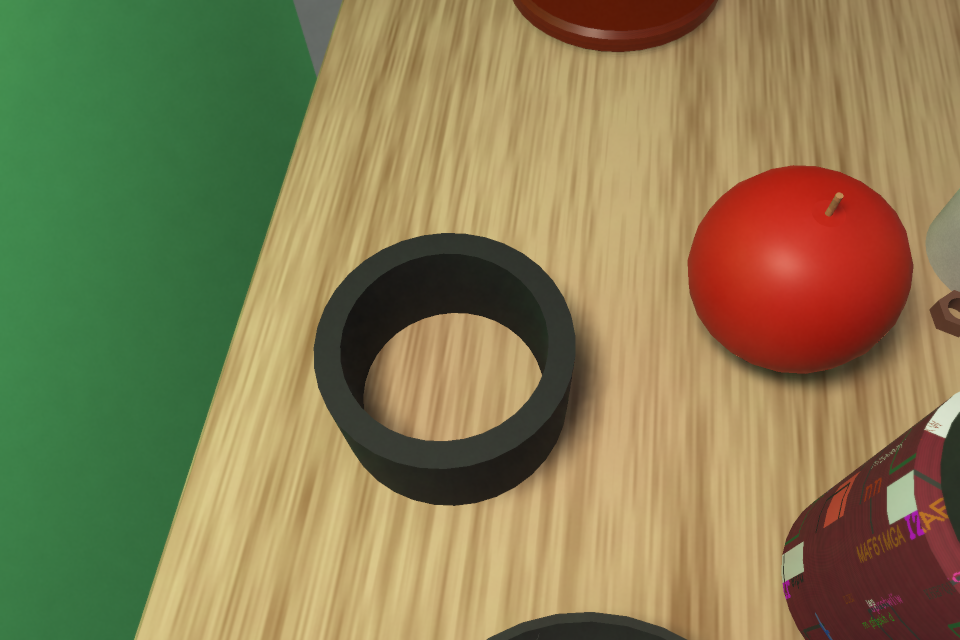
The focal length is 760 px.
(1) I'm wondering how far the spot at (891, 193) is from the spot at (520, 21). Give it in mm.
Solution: about 211 millimeters
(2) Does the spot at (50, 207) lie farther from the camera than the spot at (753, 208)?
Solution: yep
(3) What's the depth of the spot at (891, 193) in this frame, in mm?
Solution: about 358 millimeters
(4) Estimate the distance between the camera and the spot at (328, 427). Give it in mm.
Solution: about 315 millimeters
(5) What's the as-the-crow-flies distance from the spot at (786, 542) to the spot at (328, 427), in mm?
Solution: about 182 millimeters
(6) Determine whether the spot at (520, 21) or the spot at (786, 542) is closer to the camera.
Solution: the spot at (786, 542)
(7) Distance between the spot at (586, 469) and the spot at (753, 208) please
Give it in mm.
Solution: about 117 millimeters
